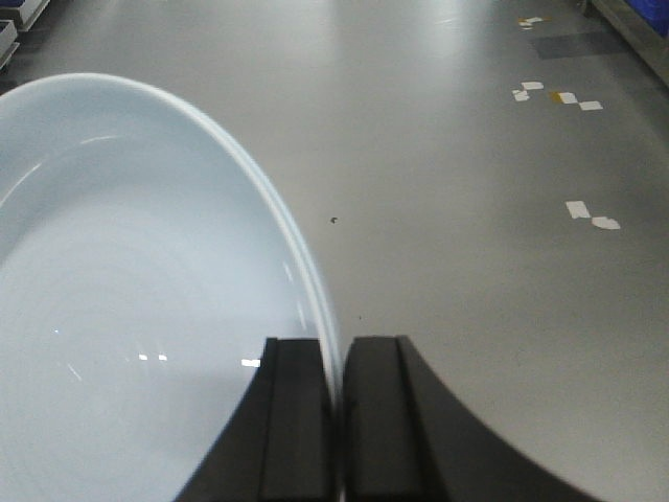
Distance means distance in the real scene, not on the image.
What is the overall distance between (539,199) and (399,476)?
4.880ft

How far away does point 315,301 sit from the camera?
0.370ft

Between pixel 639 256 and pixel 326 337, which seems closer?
pixel 326 337

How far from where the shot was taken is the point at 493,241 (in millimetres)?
1323

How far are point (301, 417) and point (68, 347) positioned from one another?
0.105 metres

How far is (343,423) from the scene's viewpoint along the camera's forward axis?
3.71 inches

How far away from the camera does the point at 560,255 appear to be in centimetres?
130.7

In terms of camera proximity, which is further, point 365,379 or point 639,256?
point 639,256

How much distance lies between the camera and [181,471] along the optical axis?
5.79 inches

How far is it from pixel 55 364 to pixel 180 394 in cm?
4.2

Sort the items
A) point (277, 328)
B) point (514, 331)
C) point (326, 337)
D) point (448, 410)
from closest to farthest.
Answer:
1. point (448, 410)
2. point (326, 337)
3. point (277, 328)
4. point (514, 331)

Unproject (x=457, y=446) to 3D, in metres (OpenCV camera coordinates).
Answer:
(0.018, 0.031, 0.076)

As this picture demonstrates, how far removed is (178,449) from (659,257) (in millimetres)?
1404

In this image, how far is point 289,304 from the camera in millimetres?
138

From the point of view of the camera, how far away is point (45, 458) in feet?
0.512

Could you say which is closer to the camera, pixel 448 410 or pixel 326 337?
pixel 448 410

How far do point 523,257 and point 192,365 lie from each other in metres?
1.258

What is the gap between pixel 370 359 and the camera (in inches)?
4.03

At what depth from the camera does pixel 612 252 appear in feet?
4.336

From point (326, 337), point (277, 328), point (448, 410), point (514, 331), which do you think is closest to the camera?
point (448, 410)

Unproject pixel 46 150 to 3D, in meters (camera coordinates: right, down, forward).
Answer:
(-0.085, -0.025, 0.154)

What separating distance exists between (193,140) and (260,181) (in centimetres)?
2.5

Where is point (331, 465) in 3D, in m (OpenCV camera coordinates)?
(0.000, 0.037, 0.083)
